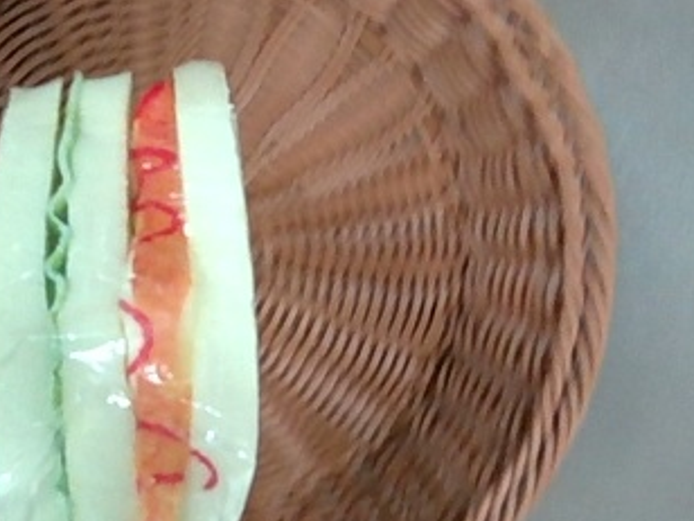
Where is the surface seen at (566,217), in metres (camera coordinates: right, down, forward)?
(0.064, -0.013, 0.269)

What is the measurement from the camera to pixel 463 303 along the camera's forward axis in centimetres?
32.3

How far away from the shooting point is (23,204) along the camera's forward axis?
0.505ft

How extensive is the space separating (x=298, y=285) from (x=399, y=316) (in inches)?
1.51

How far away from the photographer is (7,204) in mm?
154

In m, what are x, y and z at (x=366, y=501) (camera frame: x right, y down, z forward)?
(0.006, 0.089, 0.328)

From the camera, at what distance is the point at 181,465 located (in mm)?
141

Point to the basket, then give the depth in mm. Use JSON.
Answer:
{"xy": [429, 159], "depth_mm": 306}

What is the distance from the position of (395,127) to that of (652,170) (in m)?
0.094

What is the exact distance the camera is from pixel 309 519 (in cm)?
33.2

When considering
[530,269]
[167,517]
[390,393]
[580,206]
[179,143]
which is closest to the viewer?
[167,517]

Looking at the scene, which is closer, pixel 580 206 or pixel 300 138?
pixel 580 206

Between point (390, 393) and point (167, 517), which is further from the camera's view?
point (390, 393)

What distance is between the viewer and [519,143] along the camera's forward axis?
0.905ft

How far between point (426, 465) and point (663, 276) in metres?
0.111

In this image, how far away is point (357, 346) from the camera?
32.2 cm

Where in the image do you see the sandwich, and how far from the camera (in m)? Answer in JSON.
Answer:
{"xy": [118, 384], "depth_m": 0.142}

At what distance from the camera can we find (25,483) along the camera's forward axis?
136 millimetres

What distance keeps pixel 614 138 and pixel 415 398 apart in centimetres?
11.6
